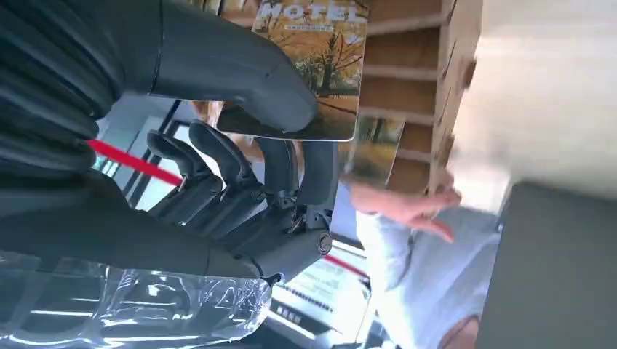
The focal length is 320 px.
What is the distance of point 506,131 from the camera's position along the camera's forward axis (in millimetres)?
337

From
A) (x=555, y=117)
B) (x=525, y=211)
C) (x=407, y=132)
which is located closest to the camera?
(x=407, y=132)

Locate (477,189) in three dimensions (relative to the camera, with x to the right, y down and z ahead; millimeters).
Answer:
(270, 20, 501)

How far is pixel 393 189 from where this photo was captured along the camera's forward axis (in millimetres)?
206

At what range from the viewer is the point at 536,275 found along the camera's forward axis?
341 mm

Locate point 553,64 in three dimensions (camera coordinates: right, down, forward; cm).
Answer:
(18.6, -8.6, 23.7)

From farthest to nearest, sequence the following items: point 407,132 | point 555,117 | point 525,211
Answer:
point 525,211 > point 555,117 > point 407,132

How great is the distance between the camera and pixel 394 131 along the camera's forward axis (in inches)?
7.50

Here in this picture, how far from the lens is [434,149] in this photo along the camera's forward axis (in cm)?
17.9

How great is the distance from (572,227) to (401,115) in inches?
13.41

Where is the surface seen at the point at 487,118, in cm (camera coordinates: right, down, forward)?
(18.8, -6.2, 33.1)

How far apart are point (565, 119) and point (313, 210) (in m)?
0.284

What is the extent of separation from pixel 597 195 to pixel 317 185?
1.390 ft

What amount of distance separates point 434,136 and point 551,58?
142 mm

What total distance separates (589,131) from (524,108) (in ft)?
0.201

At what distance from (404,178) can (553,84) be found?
164 mm

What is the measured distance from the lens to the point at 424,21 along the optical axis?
0.439 ft

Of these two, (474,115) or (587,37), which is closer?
(587,37)

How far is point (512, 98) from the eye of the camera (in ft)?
0.942

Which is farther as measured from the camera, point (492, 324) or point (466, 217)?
point (466, 217)

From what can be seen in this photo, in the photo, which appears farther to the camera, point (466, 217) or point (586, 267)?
point (466, 217)

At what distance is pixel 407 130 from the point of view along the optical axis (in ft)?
0.632

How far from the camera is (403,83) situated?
177 millimetres
